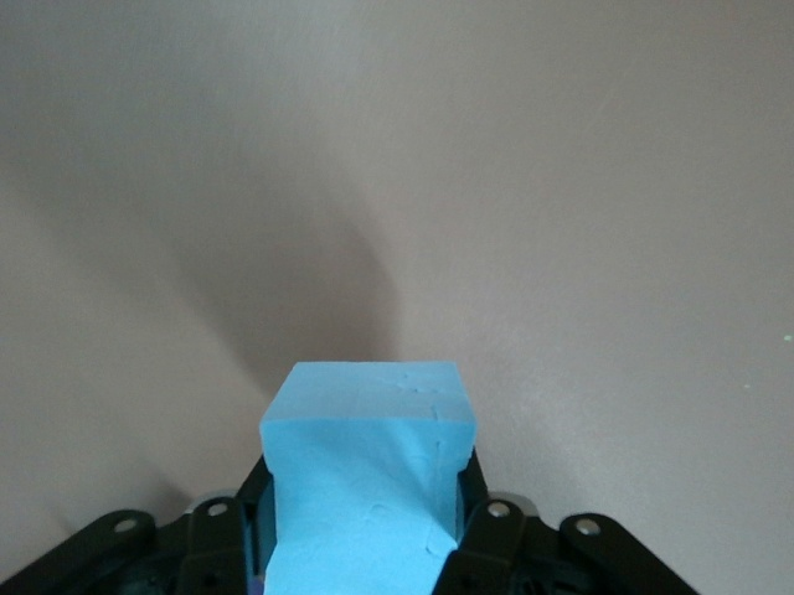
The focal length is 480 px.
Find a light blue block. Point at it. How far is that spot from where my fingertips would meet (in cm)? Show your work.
Where the fingertips would meet: at (370, 484), depth: about 16.4 cm
Light blue block: at (367, 443), depth: about 13.7 cm
Forward = object depth - fingertip depth = 13.7 - 16.4 = -2.7 cm
Right of the fingertips: about 0.1 cm
Down from the fingertips: about -2.2 cm
Distance = sqrt(forward^2 + right^2 + down^2) = sqrt((-2.7)^2 + 0.1^2 + (-2.2)^2) = 3.5 cm
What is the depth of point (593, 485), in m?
0.27
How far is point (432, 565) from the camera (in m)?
0.15
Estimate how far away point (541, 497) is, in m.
0.27
